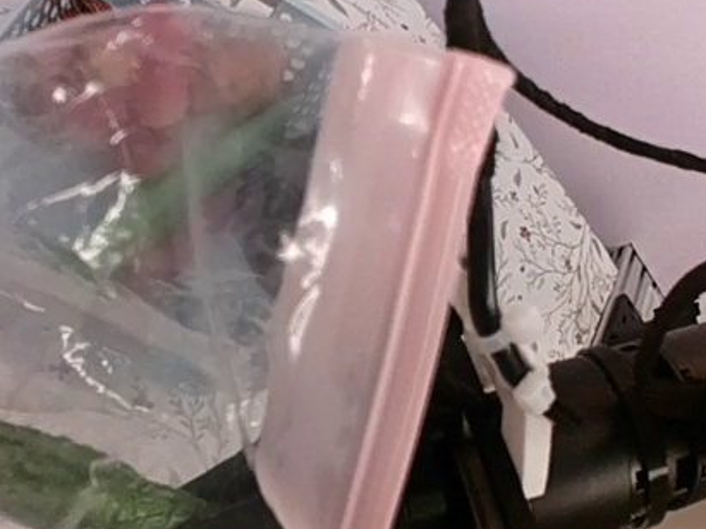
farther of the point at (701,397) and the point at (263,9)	The point at (263,9)
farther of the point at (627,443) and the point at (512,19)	The point at (512,19)
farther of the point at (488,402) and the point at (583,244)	The point at (583,244)
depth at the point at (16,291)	279 mm
